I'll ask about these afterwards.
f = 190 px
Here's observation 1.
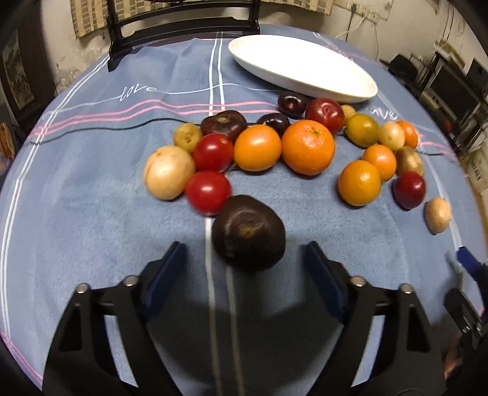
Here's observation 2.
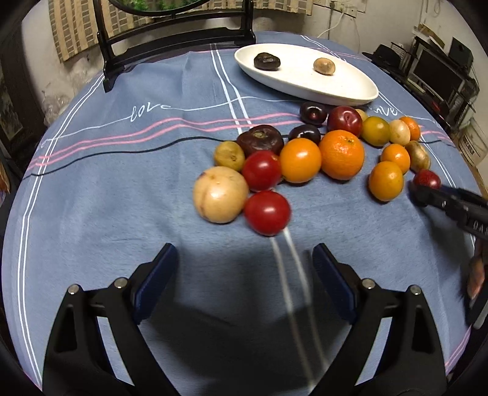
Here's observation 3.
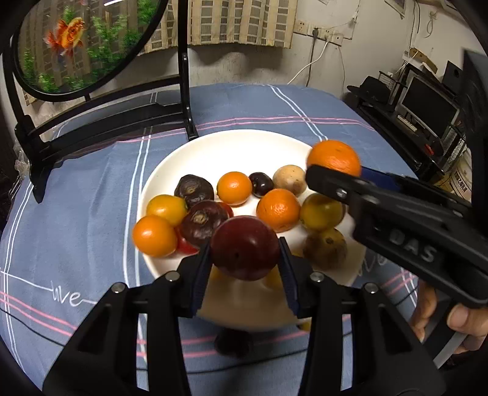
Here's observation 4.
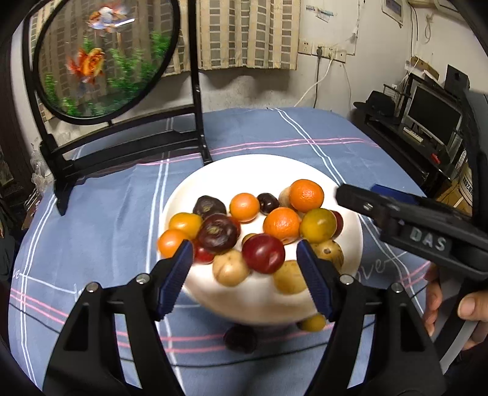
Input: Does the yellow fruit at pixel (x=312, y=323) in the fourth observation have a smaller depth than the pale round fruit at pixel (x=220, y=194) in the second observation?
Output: No
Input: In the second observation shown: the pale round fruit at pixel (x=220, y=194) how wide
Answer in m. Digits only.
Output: 0.038
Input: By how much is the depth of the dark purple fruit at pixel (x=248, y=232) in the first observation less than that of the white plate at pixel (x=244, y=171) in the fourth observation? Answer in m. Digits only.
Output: 0.196
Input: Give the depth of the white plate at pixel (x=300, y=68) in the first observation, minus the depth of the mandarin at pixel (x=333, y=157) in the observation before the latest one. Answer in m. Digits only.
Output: 0.137
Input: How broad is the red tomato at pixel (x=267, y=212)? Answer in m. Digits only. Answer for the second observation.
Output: 0.031
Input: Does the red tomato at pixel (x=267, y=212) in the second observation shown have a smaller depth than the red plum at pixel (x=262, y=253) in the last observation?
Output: Yes
